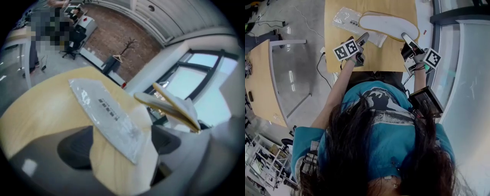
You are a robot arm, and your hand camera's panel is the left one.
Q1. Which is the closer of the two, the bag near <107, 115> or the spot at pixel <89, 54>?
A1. The bag near <107, 115> is in front.

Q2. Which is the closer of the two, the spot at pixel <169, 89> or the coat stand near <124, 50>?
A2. The spot at pixel <169, 89> is in front.

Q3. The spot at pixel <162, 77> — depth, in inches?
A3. 48.4 in or so.

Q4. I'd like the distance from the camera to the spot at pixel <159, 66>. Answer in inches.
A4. That's 44.5 in.

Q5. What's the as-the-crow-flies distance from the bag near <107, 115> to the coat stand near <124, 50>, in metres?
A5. My estimate is 2.301 m.

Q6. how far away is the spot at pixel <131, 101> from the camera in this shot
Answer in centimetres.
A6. Its depth is about 43.4 cm.

